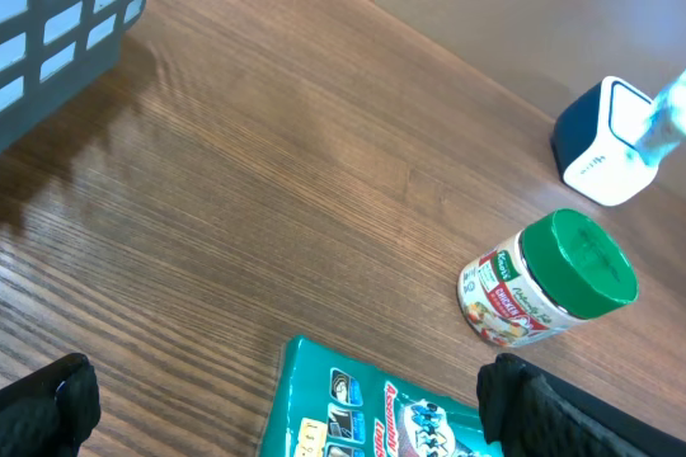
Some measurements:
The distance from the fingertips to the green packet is 116 mm.
